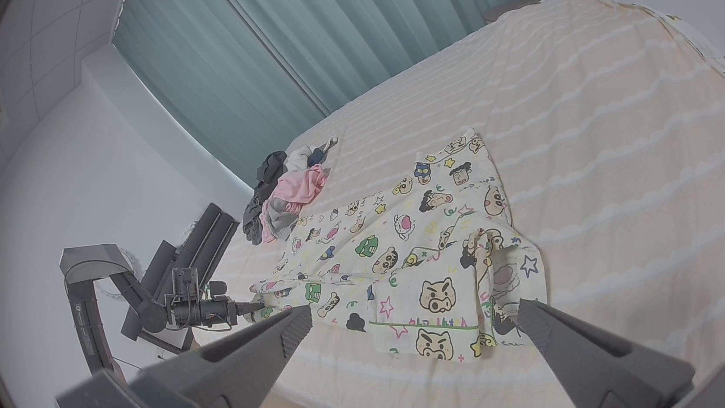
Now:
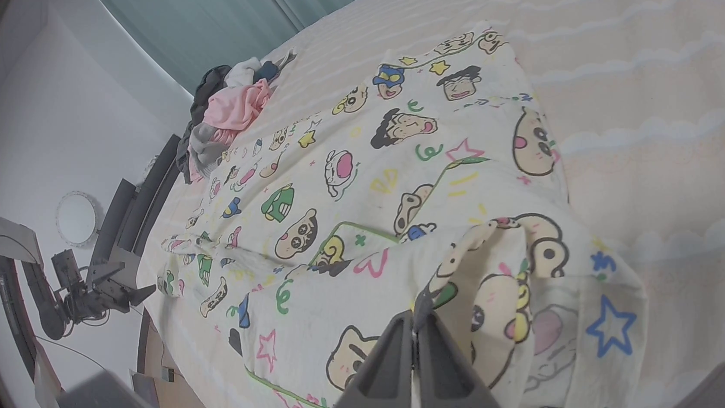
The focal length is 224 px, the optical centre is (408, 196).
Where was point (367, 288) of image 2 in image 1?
[433, 264]
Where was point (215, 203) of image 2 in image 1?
[302, 253]
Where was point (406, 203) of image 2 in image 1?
[443, 235]
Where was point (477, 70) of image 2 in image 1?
[469, 164]
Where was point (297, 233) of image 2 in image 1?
[385, 260]
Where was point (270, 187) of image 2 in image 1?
[356, 239]
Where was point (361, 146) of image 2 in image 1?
[414, 211]
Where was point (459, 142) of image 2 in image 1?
[463, 206]
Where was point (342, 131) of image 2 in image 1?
[400, 204]
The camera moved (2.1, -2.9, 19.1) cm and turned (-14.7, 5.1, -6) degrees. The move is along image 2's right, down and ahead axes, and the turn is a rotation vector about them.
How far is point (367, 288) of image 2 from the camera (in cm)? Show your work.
In image 1: (433, 264)
Lens distortion: small
With the camera's turn undone = (433, 264) rotated by (14.7, -5.1, 6) degrees = (408, 206)
Shift in y = 206 - 288 = -82 px
Pixels from centre = 206 - 196 = 10 px
Depth = (focal length * move down - pixels from centre * move ahead) / shift = (224 * (-2.9) - 10 * 19.1) / (-82) = (-649.6 - 191) / (-82) = -840.6 / (-82) = 10.3 cm
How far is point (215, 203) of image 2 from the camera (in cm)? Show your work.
In image 1: (302, 253)
Lens distortion: too large to triangulate
Depth by eye ~ 32.0 cm
